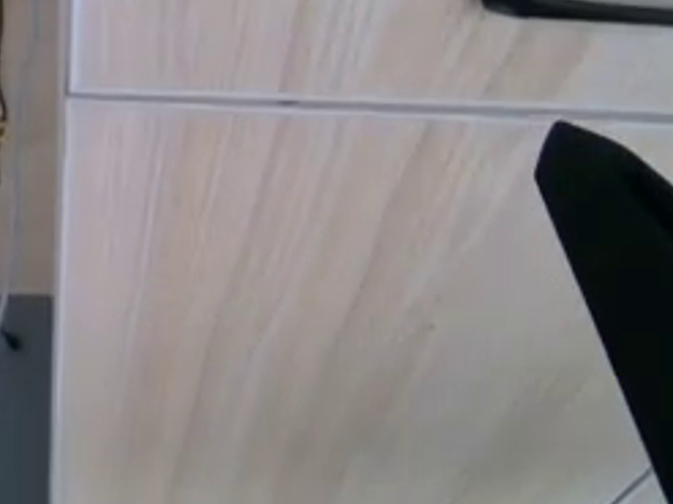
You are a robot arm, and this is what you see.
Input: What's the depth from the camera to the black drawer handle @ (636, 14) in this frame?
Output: 36.1 cm.
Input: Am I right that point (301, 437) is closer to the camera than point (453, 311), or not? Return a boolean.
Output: False
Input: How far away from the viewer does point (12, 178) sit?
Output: 105.6 cm.
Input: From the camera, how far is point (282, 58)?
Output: 36.5 cm.
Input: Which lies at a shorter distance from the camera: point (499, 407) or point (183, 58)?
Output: Point (183, 58).
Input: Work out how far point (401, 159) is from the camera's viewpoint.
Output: 42.5 cm.
